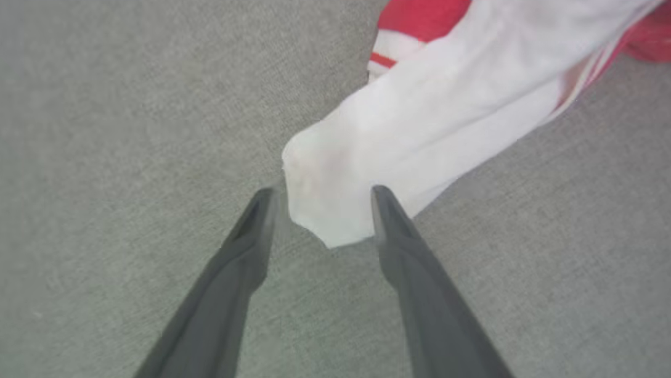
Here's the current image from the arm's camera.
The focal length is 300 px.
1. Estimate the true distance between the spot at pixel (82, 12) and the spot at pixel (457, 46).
About 206 millimeters.
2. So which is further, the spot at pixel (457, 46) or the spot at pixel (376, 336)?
The spot at pixel (376, 336).
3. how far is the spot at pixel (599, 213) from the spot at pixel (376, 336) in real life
About 118 millimeters.
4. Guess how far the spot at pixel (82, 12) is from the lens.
About 164 millimeters.
